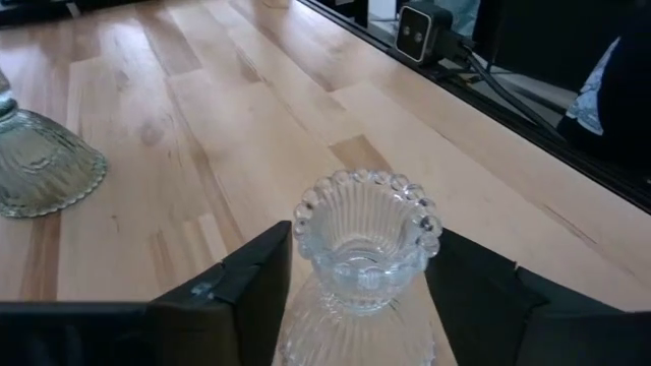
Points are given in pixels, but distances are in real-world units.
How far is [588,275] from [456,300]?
0.208 m

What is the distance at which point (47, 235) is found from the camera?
258mm

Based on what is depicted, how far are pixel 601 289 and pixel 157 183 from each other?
1.172 feet

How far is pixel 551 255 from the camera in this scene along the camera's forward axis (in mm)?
239

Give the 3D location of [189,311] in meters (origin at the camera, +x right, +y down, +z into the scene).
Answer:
(-0.018, 0.016, 0.042)

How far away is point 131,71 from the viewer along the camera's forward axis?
0.451m

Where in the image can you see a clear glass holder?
[366,245]

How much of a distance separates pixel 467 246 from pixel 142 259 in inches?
9.38

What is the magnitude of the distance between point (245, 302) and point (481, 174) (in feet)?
0.953

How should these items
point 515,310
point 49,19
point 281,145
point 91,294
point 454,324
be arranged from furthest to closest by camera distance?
point 49,19 → point 281,145 → point 91,294 → point 454,324 → point 515,310

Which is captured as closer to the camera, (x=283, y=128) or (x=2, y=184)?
(x=2, y=184)

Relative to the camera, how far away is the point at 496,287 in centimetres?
6.6

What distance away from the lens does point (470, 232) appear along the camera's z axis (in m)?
0.255

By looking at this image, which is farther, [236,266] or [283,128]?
[283,128]

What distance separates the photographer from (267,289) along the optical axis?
0.252ft

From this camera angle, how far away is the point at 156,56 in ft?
1.596

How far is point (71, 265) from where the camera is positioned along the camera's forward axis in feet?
0.782

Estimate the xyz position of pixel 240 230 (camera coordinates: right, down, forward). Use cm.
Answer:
(-7.1, 3.5, 26.6)
